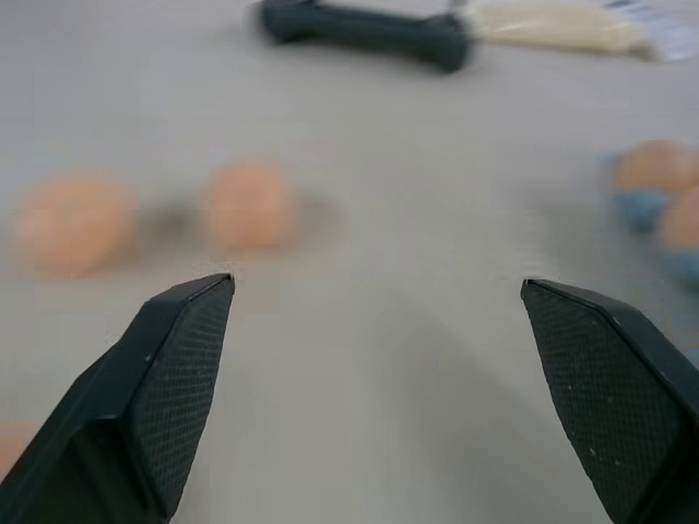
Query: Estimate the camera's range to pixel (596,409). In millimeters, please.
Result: It's about 72 mm away.
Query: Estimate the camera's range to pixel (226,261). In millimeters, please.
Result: It's about 188 mm away.
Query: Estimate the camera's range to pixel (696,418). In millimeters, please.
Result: It's about 55 mm away.
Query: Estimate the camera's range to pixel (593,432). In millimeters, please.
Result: It's about 73 mm away.
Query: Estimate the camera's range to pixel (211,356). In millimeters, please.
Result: It's about 86 mm away.
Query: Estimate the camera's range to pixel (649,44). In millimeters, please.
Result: It's about 452 mm away.
